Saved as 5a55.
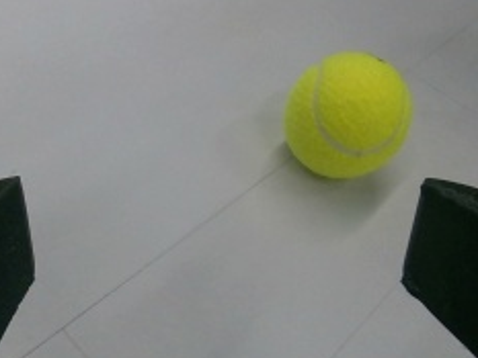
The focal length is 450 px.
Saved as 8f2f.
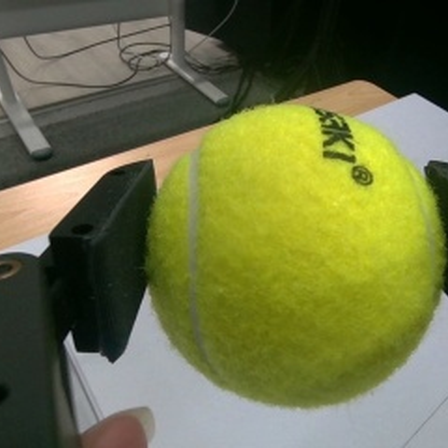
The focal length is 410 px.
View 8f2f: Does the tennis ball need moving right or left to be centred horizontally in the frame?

Left.

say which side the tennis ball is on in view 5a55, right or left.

Right.

